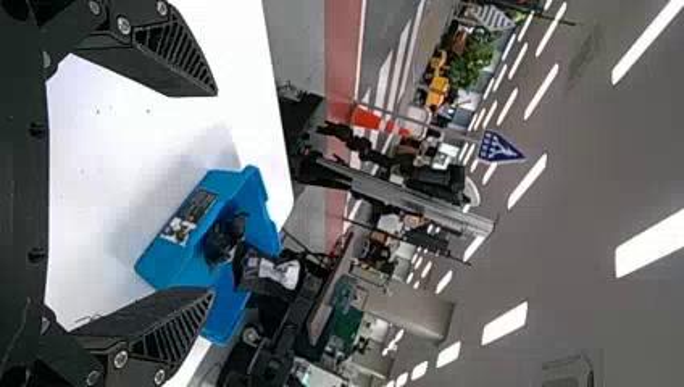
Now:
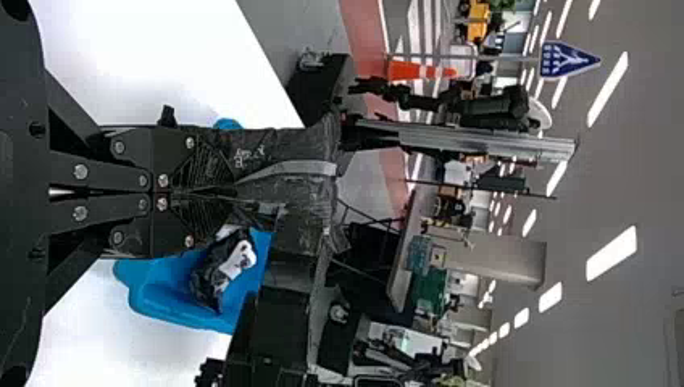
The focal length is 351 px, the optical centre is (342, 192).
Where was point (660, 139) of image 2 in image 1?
[558, 233]
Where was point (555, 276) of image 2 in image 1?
[456, 335]
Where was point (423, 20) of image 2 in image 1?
[392, 78]
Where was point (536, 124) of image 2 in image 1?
[467, 200]
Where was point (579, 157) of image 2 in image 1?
[496, 234]
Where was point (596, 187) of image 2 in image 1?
[504, 262]
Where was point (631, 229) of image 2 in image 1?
[524, 305]
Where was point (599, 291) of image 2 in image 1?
[490, 355]
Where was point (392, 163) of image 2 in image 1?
[335, 200]
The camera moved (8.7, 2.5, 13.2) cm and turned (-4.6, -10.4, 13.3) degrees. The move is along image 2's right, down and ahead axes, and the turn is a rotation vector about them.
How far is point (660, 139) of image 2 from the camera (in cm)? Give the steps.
Match in image 1: (558, 233)
Lens distortion: small
Corrected for the turn = (558, 233) rotated by (4.6, 10.4, -13.3) degrees = (658, 143)
Shift in y = 143 - 139 = 4 px, too small to triangulate
Depth ~ 326.6 cm
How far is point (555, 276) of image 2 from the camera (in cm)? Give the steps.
Match in image 1: (456, 335)
Lens distortion: small
Corrected for the turn = (456, 335) rotated by (4.6, 10.4, -13.3) degrees = (556, 275)
Shift in x = 556 - 555 = 1 px, too small to triangulate
Depth ~ 550.3 cm
